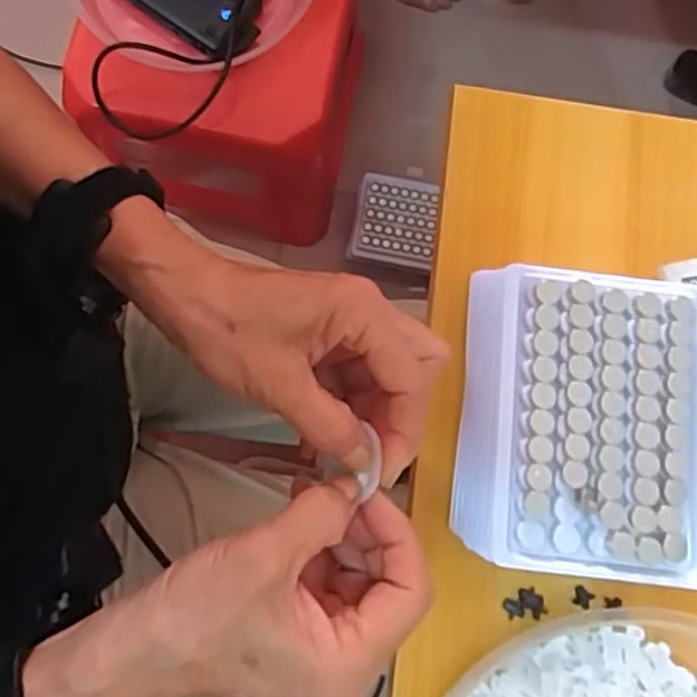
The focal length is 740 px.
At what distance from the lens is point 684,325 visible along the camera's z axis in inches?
14.12

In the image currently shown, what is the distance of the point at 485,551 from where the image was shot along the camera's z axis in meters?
0.358

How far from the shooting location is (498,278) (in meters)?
0.364

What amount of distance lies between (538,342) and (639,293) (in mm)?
56

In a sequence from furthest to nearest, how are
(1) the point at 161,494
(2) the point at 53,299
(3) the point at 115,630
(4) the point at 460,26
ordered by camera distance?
1. (4) the point at 460,26
2. (1) the point at 161,494
3. (2) the point at 53,299
4. (3) the point at 115,630

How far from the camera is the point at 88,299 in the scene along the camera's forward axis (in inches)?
12.77

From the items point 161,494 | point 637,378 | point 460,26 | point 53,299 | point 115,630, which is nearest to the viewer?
point 115,630

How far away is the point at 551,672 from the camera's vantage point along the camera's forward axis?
38.4 cm

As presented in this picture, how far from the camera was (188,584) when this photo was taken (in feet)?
0.908

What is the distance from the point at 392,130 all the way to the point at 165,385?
1.850ft

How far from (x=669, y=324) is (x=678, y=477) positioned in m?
0.067

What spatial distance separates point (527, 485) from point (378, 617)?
97mm

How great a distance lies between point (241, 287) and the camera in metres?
0.285

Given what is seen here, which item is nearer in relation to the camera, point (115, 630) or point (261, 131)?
point (115, 630)

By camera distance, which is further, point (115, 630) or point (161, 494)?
point (161, 494)

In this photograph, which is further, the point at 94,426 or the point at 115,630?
the point at 94,426

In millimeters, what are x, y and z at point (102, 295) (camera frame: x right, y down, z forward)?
(-112, -25, 327)

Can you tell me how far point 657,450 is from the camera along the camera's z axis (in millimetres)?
354

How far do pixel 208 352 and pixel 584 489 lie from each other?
0.585 ft

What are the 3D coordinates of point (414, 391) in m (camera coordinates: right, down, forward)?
(0.024, 0.014, 0.295)

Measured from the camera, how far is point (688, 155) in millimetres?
430

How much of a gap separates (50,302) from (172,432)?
0.780 ft

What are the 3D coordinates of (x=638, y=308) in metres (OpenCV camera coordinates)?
(0.133, -0.021, 0.359)
